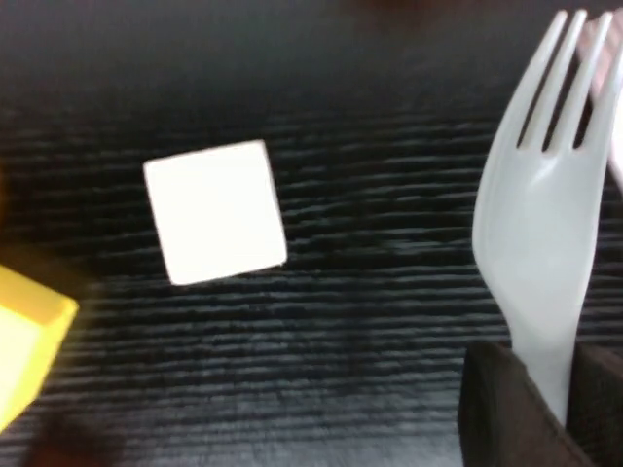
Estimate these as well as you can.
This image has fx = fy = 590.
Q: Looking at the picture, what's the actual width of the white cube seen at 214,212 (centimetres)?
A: ~3.7 centimetres
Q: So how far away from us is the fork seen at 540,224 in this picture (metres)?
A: ~0.121 metres
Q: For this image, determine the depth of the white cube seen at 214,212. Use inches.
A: ~6.9 inches
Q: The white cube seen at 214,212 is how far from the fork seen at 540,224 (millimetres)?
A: ~94 millimetres
